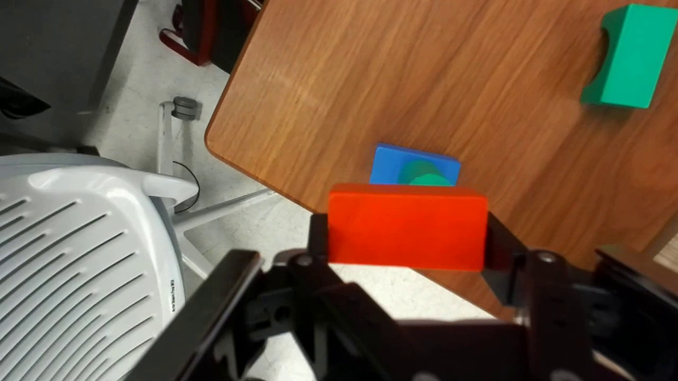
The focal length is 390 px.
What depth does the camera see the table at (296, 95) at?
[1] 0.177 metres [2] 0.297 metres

2

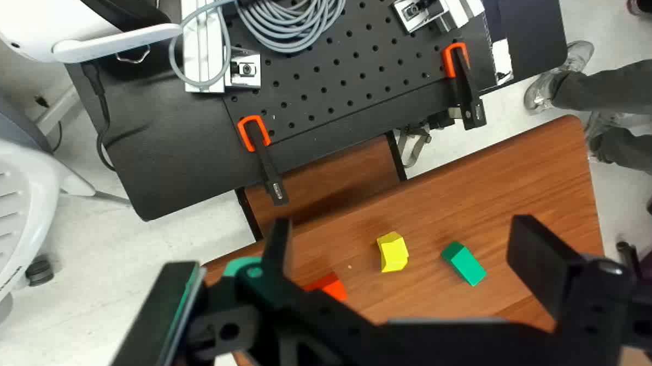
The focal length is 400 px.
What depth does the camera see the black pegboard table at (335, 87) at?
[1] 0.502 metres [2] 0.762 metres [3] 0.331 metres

1

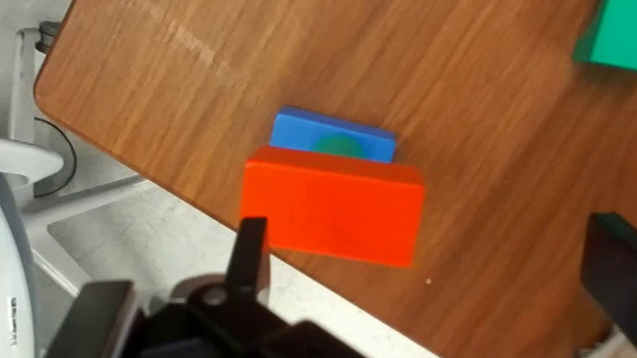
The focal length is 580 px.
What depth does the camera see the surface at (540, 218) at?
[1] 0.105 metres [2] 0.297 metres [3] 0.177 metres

2

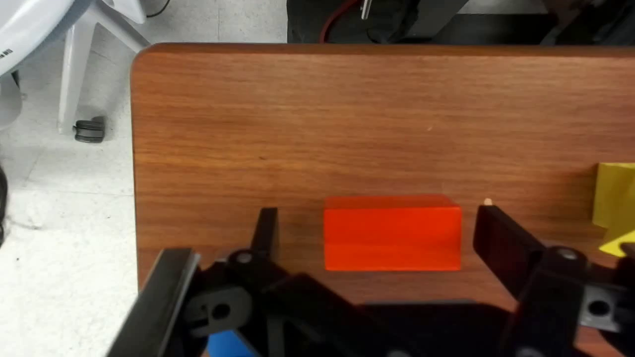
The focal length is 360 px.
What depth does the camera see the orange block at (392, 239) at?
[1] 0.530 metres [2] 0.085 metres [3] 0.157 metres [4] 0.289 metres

3

